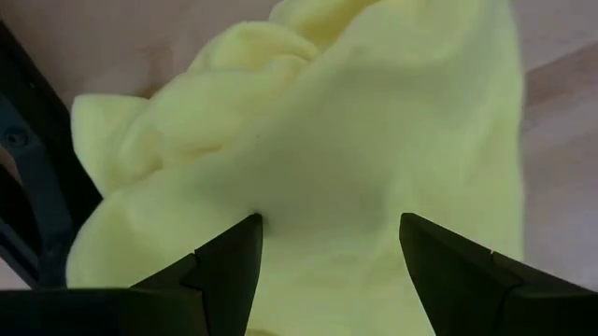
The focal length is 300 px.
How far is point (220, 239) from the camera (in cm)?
8.3
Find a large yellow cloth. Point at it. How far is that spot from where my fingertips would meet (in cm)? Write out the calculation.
Where the fingertips would meet: pixel (329, 223), depth: about 11.0 cm
Large yellow cloth: pixel (355, 140), depth: about 13.1 cm
Forward = object depth - fingertip depth = 13.1 - 11.0 = 2.1 cm
Right of the fingertips: about 1.3 cm
Down from the fingertips: about -3.2 cm
Total distance = sqrt(forward^2 + right^2 + down^2) = sqrt(2.1^2 + 1.3^2 + (-3.2)^2) = 4.0 cm
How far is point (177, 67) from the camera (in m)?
0.163
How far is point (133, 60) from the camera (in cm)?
16.1
